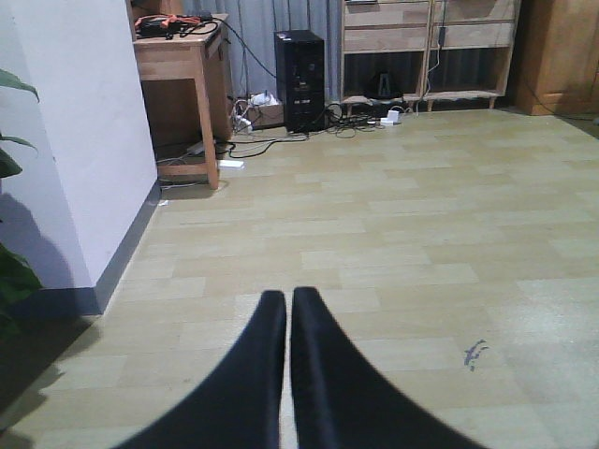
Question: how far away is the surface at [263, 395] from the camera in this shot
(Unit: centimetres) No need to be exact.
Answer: approximately 7 cm

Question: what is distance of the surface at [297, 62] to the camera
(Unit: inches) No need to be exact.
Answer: approximately 112 in

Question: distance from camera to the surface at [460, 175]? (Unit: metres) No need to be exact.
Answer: approximately 2.37 m

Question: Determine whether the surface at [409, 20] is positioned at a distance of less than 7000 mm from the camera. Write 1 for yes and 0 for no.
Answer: 1

